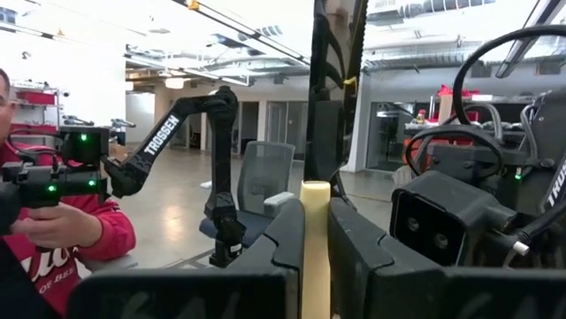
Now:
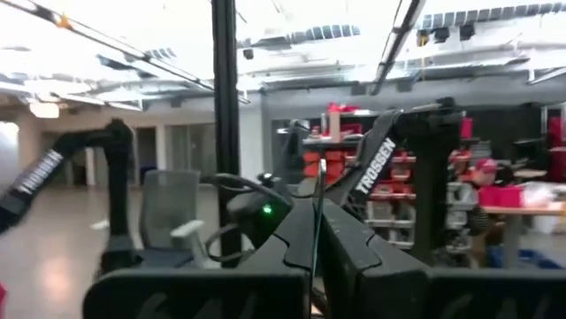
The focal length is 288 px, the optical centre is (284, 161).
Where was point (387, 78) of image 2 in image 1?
[526, 57]
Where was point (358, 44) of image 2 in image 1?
[489, 15]
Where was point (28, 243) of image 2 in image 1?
[156, 191]
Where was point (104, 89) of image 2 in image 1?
[219, 65]
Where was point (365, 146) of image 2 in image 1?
moved
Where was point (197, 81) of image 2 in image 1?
[300, 58]
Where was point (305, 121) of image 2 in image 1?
[409, 105]
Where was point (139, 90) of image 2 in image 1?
[247, 67]
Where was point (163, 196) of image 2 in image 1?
[260, 166]
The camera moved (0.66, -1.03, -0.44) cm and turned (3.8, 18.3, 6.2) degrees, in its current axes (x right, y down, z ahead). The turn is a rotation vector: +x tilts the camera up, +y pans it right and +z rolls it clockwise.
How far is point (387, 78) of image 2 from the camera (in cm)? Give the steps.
Match in image 1: (526, 57)
Lens distortion: small
With the camera's turn undone = (526, 57) rotated by (-3.8, -18.3, -6.2) degrees = (387, 78)
Parallax in x = 387 - 387 = 0 px, too small to triangulate
Depth by eye ≈ 452.6 cm
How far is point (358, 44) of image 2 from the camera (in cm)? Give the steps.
Match in image 1: (489, 15)
Lens distortion: small
With the camera's turn undone = (489, 15) rotated by (-3.8, -18.3, -6.2) degrees = (357, 43)
Parallax in x = 357 - 358 = -1 px, too small to triangulate
Depth by eye ≈ 389.4 cm
